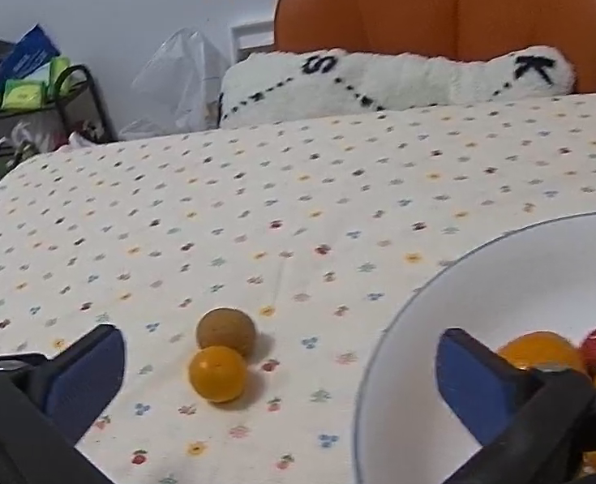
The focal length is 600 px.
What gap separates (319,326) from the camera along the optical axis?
0.955ft

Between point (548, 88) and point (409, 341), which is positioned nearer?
point (409, 341)

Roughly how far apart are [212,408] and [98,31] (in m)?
1.791

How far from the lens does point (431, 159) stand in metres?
0.402

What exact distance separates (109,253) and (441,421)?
9.91 inches

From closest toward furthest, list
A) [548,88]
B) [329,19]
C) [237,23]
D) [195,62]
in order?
[548,88], [329,19], [195,62], [237,23]

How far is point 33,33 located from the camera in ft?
5.750

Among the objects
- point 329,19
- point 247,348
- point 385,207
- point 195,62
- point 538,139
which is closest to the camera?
point 247,348

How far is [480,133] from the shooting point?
0.420 metres

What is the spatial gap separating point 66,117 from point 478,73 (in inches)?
56.08

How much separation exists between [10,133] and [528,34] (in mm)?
1796

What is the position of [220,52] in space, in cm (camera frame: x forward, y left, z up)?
(163.4, 21.7, 53.0)

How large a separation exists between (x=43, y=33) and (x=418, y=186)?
1791mm

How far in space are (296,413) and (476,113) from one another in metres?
0.295

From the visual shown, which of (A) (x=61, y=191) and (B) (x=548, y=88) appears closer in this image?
(A) (x=61, y=191)

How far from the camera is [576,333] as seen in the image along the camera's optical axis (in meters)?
0.237

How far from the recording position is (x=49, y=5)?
1.751 m

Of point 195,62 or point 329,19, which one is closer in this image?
point 329,19

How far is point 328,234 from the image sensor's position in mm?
354

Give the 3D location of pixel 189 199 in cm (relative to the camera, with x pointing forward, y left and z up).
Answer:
(42.4, 7.7, 3.0)

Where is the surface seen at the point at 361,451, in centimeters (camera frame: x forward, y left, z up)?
(19.0, -2.1, -6.9)

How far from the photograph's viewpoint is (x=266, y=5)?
1.647 meters

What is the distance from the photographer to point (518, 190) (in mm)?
350
